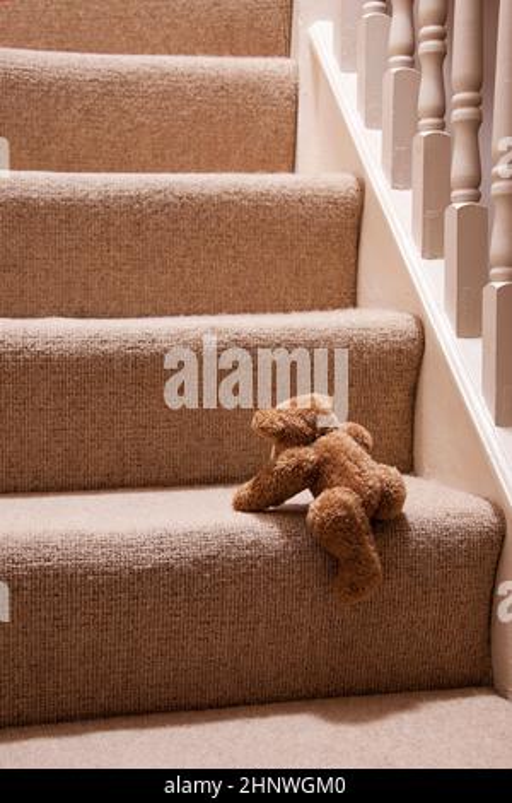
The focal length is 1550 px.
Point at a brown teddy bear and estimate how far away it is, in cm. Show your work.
Pixel: (330, 486)
Edges: (280, 405), (381, 580)
Apparent span = √((381 − 280)² + (580 − 405)²) = 202 px
Physical span ≈ 21.0 cm
Distance from the camera = focal length × physical span ÷ apparent span = 1550 × 21.0 ÷ 202 = 161.1 cm
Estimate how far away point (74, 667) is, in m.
1.581
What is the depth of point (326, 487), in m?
1.623
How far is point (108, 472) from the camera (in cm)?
186.1
